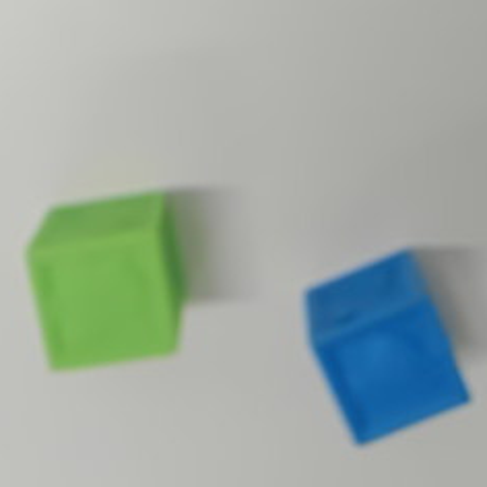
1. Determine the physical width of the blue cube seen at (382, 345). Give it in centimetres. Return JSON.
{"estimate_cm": 5.3}
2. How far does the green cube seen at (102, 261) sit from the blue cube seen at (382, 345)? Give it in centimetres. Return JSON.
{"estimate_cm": 12.2}
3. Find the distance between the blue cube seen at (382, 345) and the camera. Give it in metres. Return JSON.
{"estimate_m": 0.440}
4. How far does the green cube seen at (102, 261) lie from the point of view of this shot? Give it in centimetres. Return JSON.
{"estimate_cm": 42.2}
